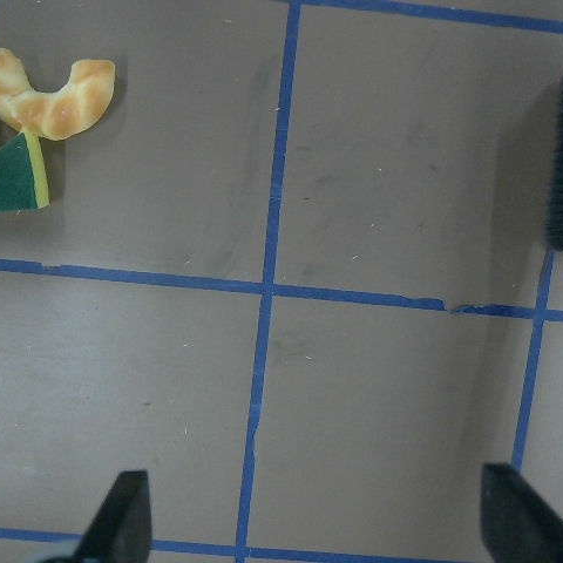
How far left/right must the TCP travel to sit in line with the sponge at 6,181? Left by 8.6in.
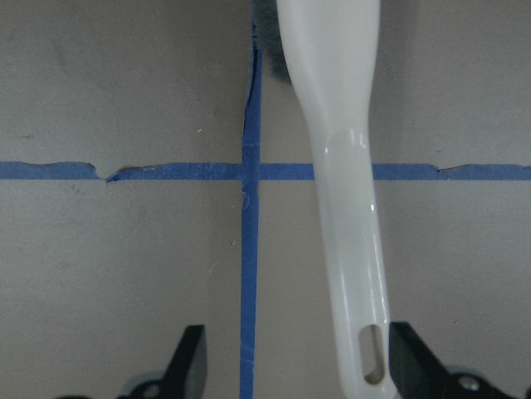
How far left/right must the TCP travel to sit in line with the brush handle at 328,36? Right by 0.6in.
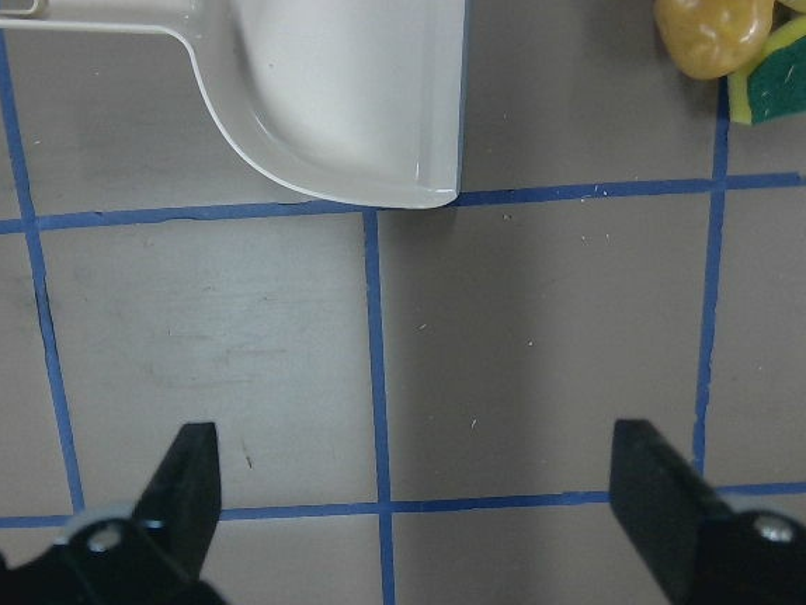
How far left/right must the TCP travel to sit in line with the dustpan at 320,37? Left by 1.9in.
